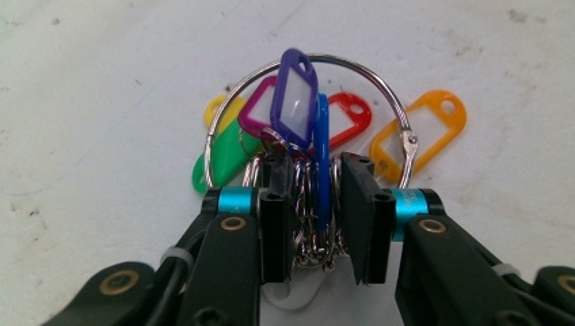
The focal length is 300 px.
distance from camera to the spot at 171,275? 6.1 cm
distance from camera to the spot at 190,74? 16.6 cm
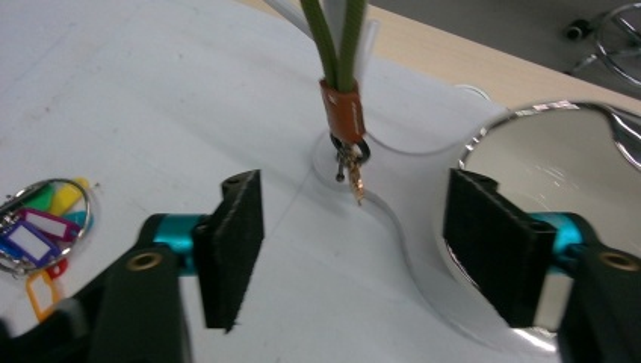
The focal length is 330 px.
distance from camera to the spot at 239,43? 34.9 cm
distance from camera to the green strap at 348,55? 14.2 cm
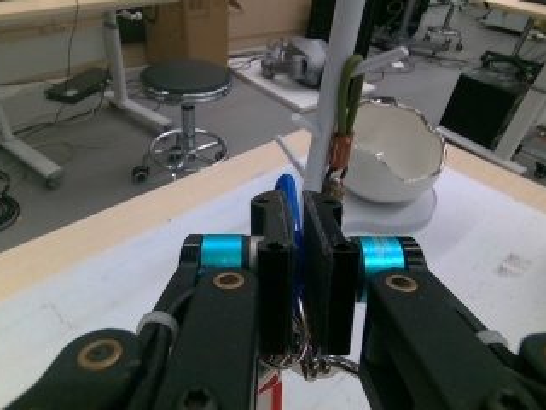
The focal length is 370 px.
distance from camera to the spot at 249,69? 254.4 cm
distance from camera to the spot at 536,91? 170.1 cm
